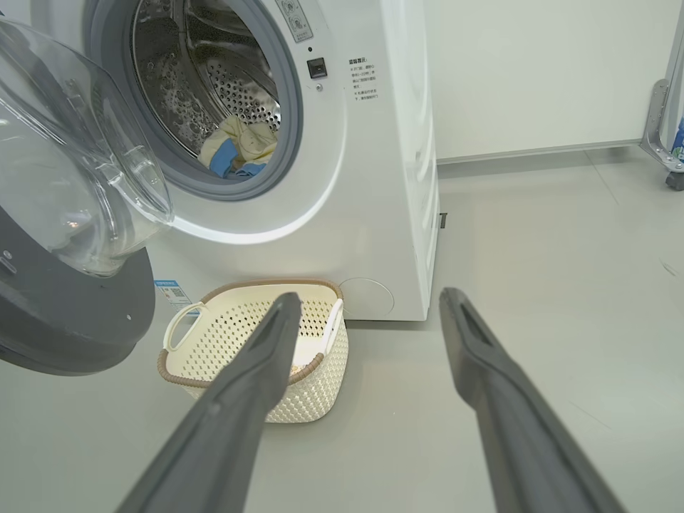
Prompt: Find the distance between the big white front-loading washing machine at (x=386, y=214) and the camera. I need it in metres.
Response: 0.551 metres

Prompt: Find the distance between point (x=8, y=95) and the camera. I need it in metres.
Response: 0.318 metres

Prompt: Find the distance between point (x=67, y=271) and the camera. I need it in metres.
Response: 0.342 metres

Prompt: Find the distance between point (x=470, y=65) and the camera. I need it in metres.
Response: 1.008 metres

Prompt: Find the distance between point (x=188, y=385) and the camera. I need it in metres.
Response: 0.537 metres

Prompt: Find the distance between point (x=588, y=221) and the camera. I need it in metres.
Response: 0.869 metres

